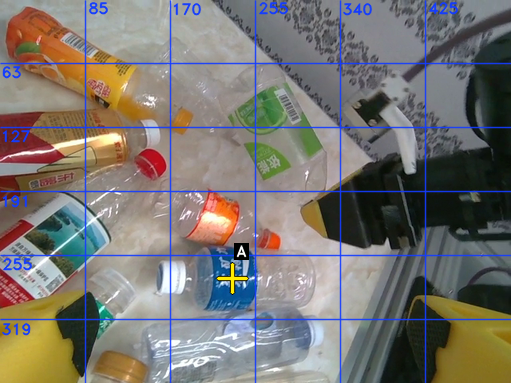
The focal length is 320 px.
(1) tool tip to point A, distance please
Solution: 8.0 inches in a straight line.
